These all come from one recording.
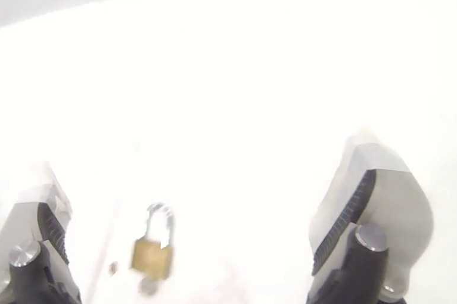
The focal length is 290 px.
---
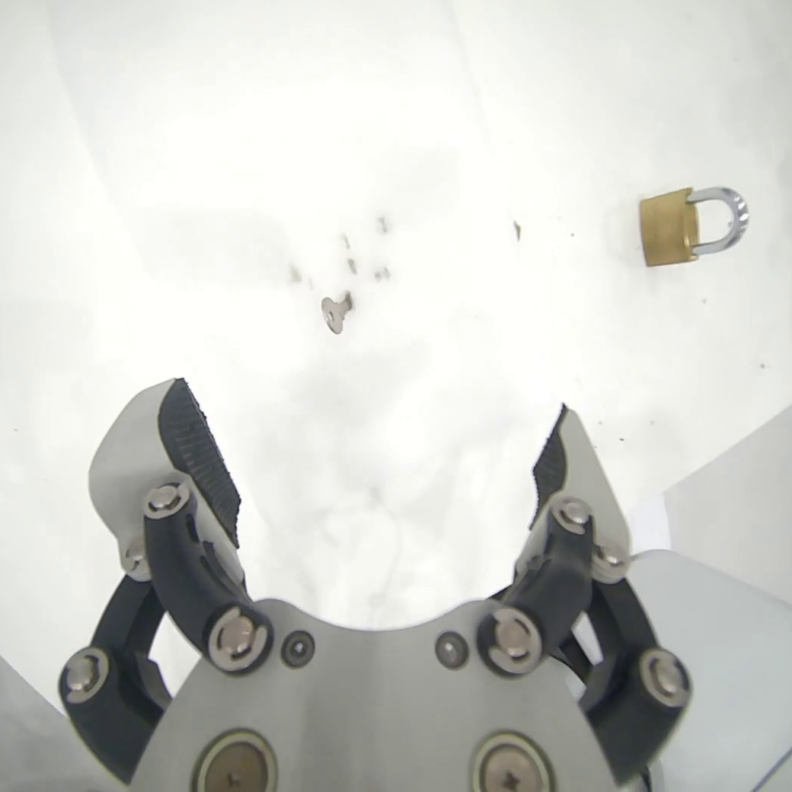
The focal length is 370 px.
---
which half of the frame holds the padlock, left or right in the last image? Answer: right
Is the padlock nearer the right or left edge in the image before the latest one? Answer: left
